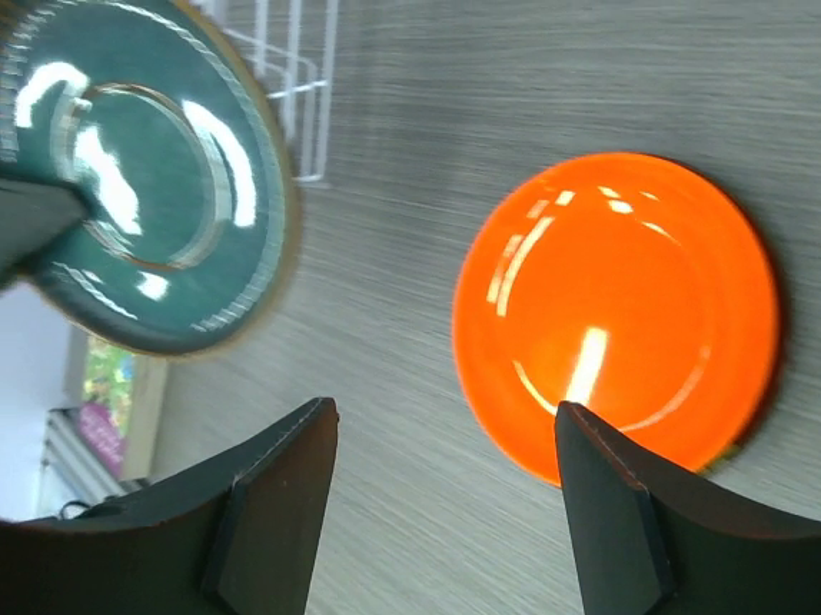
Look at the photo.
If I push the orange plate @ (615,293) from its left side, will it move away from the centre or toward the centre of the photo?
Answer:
away from the centre
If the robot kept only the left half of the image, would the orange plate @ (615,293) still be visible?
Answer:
no
